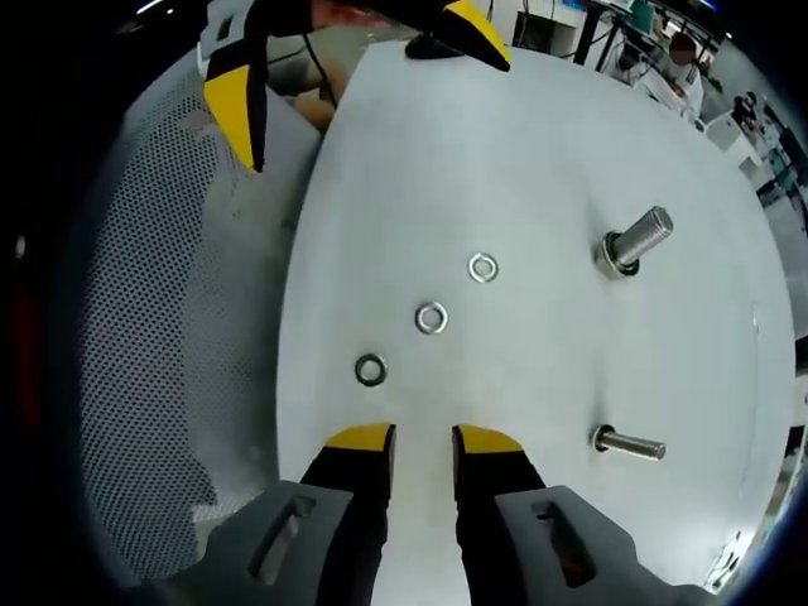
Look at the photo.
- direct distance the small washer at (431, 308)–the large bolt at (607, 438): 5 in.
